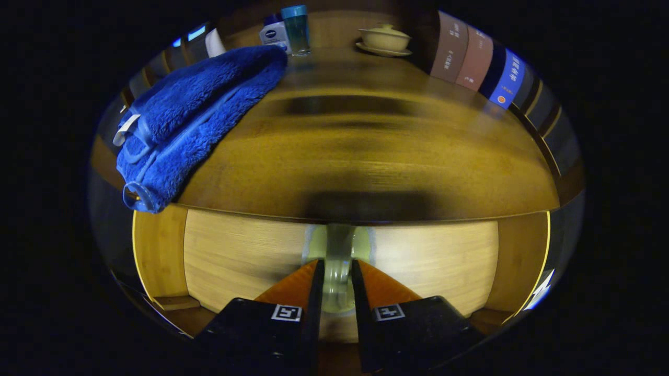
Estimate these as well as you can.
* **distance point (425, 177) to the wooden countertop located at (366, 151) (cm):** 3.3
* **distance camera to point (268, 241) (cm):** 8.0
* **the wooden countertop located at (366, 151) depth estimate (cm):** 8.3
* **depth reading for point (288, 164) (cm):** 8.1
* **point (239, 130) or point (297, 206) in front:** point (297, 206)
